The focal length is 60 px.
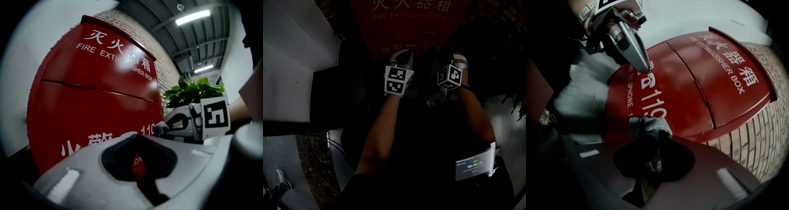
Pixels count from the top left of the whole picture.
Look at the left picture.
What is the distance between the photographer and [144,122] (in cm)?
15.8

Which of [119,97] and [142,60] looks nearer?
[119,97]

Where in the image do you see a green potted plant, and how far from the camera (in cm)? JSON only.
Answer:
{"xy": [191, 92], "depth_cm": 33.4}

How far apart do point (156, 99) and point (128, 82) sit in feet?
0.408

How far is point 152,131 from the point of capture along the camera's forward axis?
0.577 feet

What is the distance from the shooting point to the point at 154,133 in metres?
0.180

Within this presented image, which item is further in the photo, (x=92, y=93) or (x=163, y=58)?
(x=163, y=58)

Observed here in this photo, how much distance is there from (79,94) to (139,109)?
12.6 cm

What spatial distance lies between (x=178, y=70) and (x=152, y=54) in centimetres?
373.1

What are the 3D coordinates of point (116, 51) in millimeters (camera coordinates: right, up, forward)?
(-45, 134, 125)

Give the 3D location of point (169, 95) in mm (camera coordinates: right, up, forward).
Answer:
(313, 78, 498)

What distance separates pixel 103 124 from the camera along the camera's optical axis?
94 millimetres

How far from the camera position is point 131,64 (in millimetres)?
154

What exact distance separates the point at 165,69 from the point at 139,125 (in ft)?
4.048

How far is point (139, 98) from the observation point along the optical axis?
0.513 ft

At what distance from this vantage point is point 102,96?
0.326 feet

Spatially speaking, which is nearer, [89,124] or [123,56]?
[89,124]

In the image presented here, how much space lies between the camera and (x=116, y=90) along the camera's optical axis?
11.8 cm
